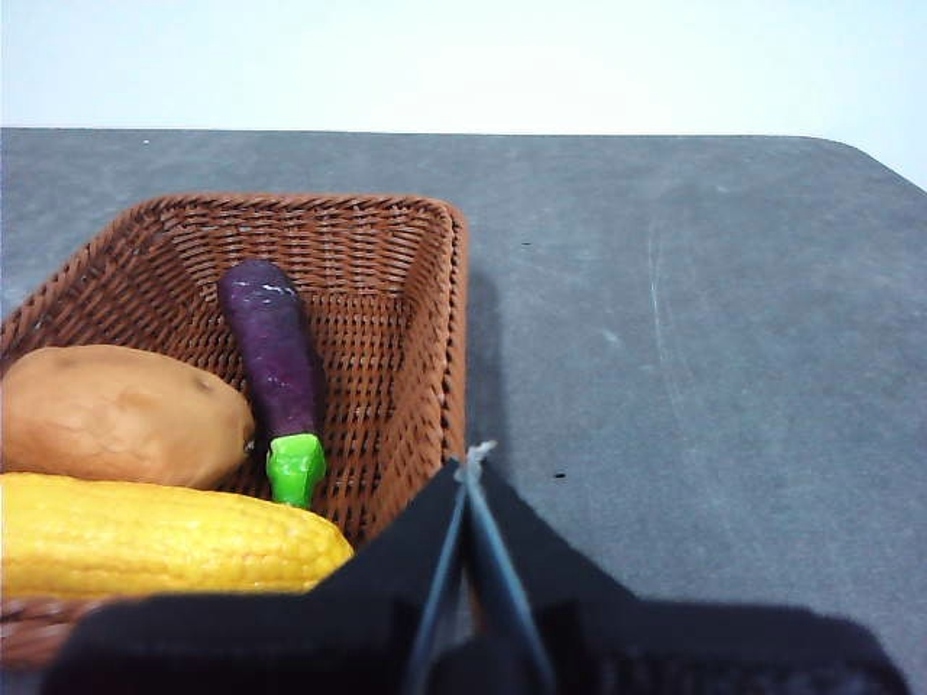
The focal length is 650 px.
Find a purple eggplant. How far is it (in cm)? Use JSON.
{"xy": [274, 355], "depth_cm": 28.6}
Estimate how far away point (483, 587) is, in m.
0.105
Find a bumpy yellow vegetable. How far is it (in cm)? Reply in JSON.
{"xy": [160, 540], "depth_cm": 19.8}
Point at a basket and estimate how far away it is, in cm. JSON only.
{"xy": [393, 261], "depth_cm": 39.8}
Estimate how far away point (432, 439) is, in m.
0.220
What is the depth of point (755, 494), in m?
0.288
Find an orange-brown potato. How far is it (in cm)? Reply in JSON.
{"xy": [116, 416], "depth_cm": 22.4}
